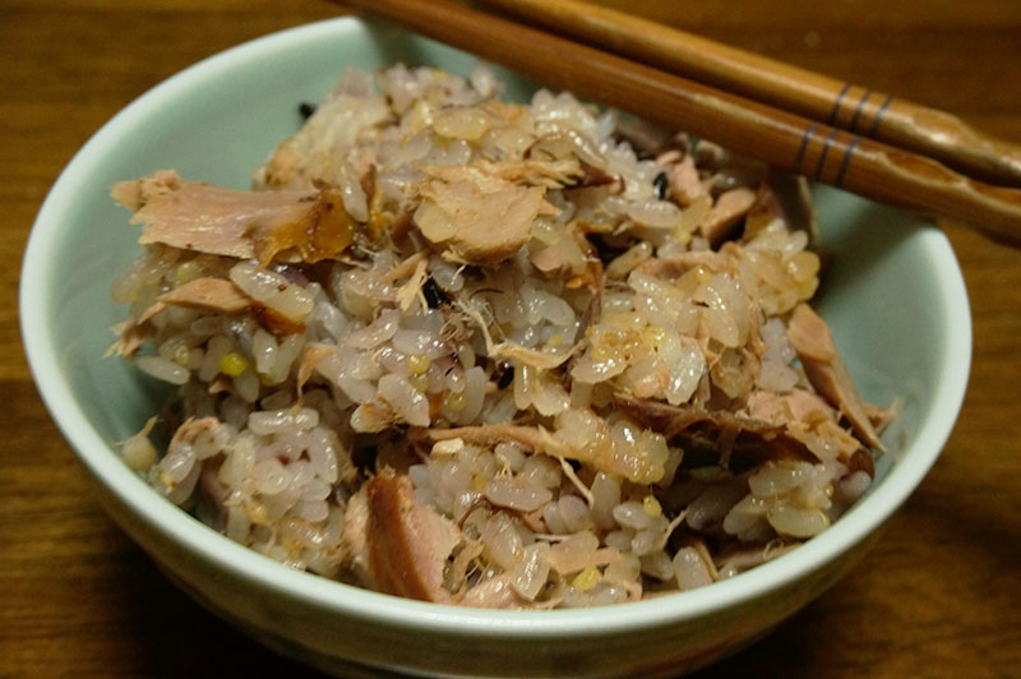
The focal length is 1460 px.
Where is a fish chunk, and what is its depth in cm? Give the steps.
Position in the image: (239, 220)
Endpoints: (114, 197), (356, 230)
Apparent span = √((356 - 114)² + (230 - 197)²) = 244 px
Physical span ≈ 3.2 cm
Depth = focal length · physical span / apparent span = 1460 · 3.2 / 244 = 19.1 cm
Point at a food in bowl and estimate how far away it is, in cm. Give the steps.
Position in the image: (490, 354)
Endpoints: (114, 296), (886, 411)
Apparent span = √((886 - 114)² + (411 - 296)²) = 781 px
Physical span ≈ 10.2 cm
Depth = focal length · physical span / apparent span = 1460 · 10.2 / 781 = 19.1 cm
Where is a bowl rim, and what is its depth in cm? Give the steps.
Position in the image: (389, 604)
Endpoints: (26, 329), (874, 527)
Apparent span = √((874 - 26)² + (527 - 329)²) = 871 px
Physical span ≈ 10.0 cm
Depth = focal length · physical span / apparent span = 1460 · 10.0 / 871 = 16.8 cm
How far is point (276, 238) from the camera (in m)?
0.188
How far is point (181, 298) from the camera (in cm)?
18.3
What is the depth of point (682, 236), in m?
0.214
